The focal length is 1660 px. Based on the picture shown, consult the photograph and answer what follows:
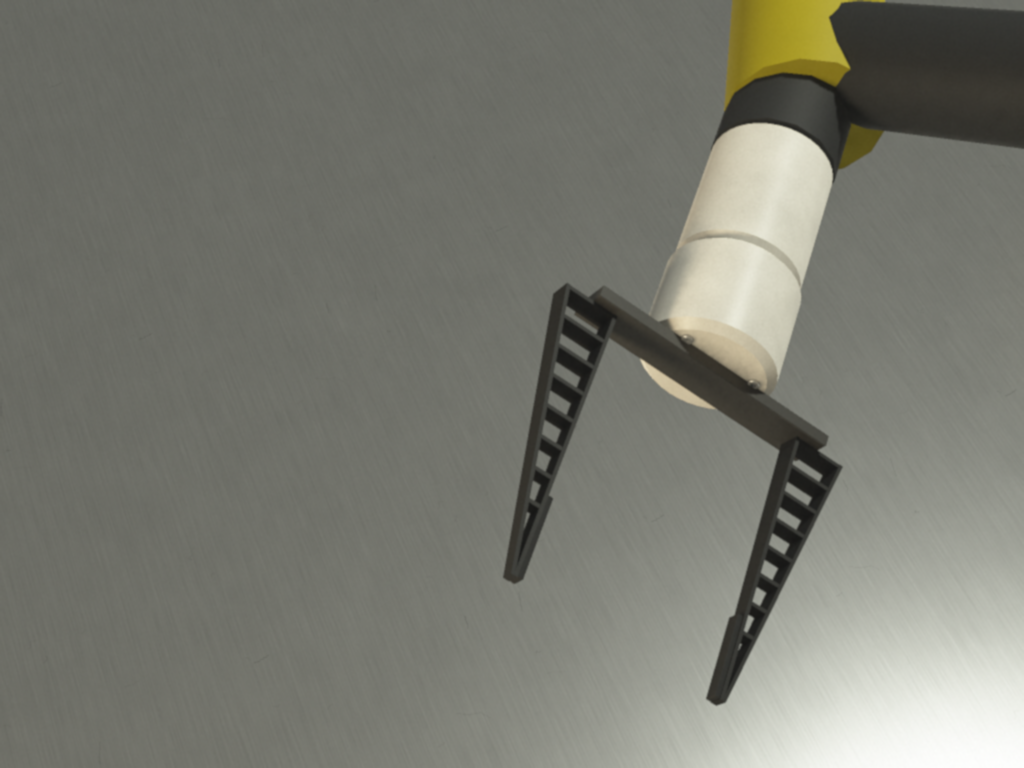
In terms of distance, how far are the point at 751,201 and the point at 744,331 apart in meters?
0.07

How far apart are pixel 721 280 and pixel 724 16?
1345mm

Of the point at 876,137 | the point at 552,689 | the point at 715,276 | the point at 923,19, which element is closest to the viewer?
the point at 715,276

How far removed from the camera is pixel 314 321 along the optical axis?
5.470 ft

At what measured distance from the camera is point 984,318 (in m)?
1.68

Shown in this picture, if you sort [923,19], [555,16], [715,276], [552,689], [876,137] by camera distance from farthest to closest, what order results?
[555,16], [552,689], [876,137], [923,19], [715,276]

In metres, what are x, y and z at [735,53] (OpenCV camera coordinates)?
(0.102, -0.151, 0.761)

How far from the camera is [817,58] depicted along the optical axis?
72.4cm

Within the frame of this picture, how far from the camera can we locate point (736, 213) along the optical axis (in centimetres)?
68.5

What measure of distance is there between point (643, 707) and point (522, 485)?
2.818ft

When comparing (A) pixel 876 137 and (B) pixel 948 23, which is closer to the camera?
(B) pixel 948 23

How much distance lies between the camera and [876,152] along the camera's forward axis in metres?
1.81

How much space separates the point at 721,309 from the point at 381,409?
0.98 metres

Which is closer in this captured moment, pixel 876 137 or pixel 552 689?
pixel 876 137

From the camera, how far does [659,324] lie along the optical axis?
65.5 centimetres

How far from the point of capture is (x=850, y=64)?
72.5 cm

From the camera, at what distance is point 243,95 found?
6.080 ft

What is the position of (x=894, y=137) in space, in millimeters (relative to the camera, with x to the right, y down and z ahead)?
(420, -271, 1827)

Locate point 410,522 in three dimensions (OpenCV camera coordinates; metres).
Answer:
(-0.093, 0.128, 1.531)

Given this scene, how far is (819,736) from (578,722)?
205 millimetres

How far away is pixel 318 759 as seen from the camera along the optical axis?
4.574 ft

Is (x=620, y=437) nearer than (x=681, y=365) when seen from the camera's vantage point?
No

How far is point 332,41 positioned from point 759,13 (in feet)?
3.98
